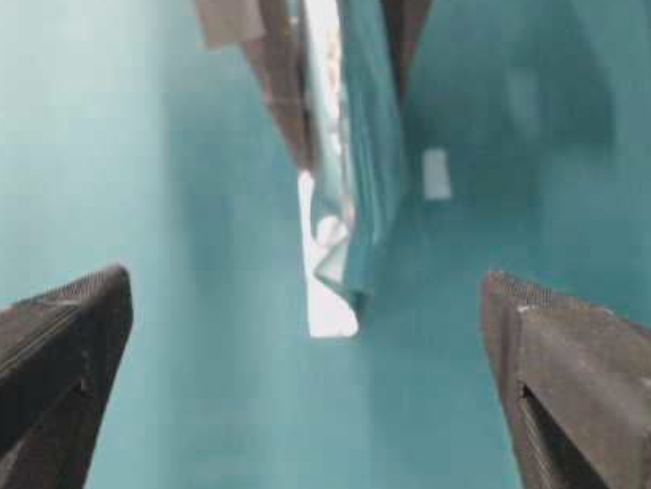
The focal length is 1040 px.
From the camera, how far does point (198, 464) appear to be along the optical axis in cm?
34.9

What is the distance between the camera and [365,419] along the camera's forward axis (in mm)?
355

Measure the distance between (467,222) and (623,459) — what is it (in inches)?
10.92

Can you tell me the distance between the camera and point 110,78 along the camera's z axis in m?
0.381

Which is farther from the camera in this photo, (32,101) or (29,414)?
(32,101)

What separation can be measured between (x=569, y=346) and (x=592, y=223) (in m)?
0.271

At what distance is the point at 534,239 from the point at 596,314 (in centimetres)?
25.2

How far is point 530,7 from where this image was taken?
0.395 m

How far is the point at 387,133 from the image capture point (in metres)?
0.253

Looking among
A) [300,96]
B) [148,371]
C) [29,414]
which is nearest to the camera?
[29,414]

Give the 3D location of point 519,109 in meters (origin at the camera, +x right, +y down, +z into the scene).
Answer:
(0.072, -0.050, 0.385)

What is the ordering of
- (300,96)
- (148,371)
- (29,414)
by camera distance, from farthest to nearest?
(148,371) → (300,96) → (29,414)

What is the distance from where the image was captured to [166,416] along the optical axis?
1.157 ft

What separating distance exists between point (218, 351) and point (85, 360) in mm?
227

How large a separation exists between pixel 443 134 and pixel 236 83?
0.079 metres

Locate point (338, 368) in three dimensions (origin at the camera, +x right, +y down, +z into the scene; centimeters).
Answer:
(0.4, 4.3, 35.9)

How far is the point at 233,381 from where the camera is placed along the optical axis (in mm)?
356

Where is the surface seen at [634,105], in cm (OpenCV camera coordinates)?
(11.5, -5.2, 38.7)

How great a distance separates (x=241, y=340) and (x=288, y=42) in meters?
0.109

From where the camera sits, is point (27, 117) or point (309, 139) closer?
point (309, 139)

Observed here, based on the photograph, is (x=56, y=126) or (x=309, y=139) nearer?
(x=309, y=139)

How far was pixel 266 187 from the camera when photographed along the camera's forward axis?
37.4 centimetres

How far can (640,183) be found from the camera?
1.246ft
